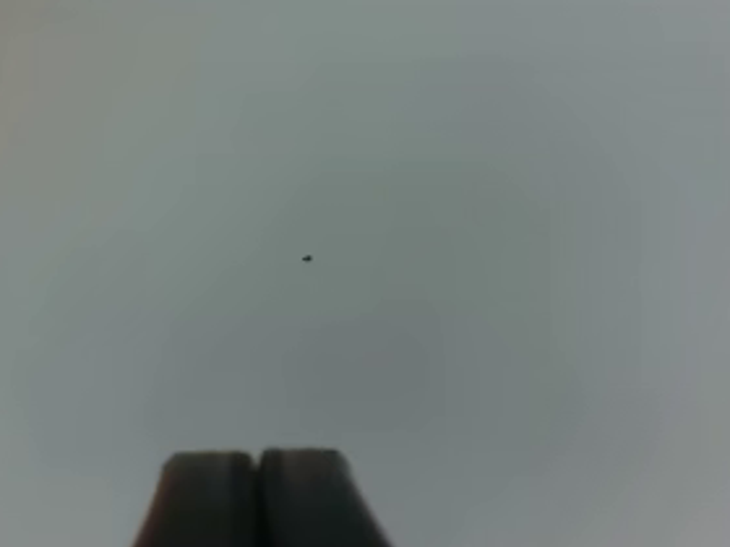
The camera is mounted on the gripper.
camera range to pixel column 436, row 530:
0.43 m.
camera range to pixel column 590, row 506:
0.43 m.
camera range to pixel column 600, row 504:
0.43 m.
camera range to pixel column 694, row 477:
0.44 m.
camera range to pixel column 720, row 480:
0.44 m.
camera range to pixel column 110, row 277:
0.47 m.
